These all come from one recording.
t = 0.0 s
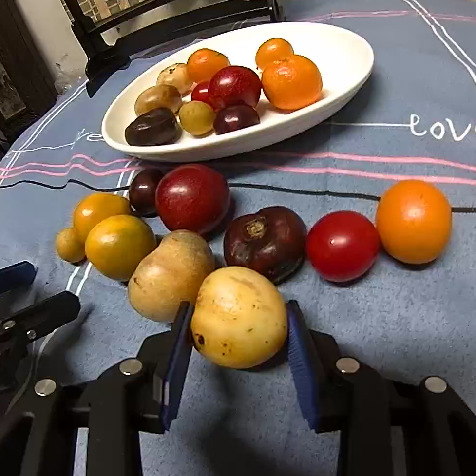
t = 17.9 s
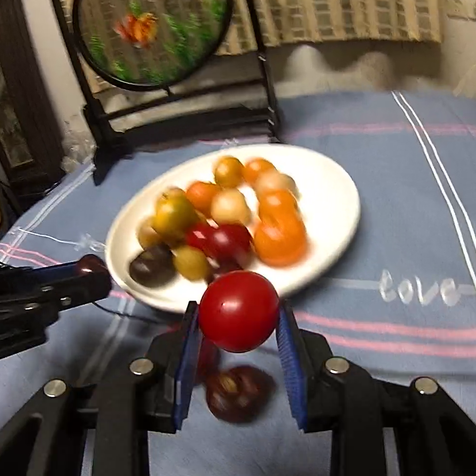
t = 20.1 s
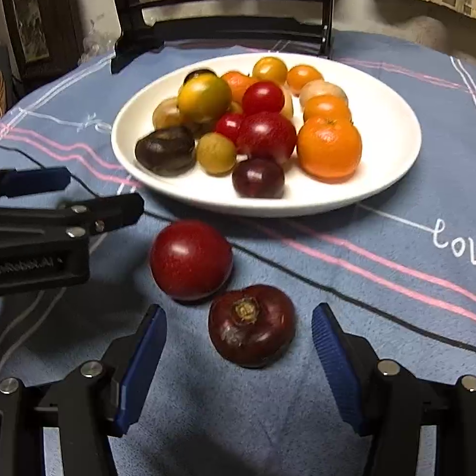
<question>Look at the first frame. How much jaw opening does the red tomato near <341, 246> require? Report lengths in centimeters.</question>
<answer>Approximately 3.2 centimetres.</answer>
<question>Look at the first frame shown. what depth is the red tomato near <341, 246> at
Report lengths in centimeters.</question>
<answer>I'd say 11.9 centimetres.</answer>
